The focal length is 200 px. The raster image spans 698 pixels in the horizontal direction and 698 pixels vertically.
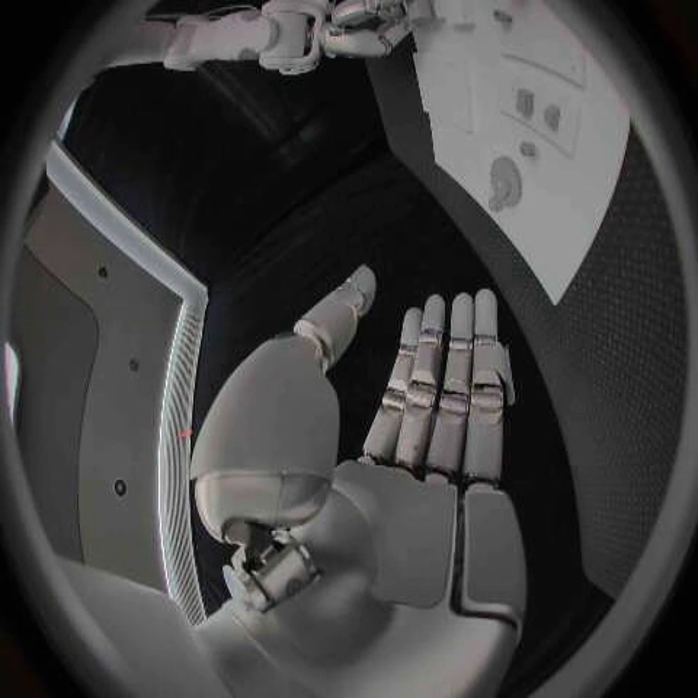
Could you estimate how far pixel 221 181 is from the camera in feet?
2.15

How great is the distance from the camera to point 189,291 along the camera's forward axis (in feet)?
3.11

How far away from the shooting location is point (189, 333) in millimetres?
910

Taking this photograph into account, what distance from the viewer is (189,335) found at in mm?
909

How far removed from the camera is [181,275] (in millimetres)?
904

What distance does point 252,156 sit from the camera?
2.079 ft

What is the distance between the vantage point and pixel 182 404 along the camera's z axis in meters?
0.79

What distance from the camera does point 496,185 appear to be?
0.660 ft

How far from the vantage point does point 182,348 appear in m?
0.86
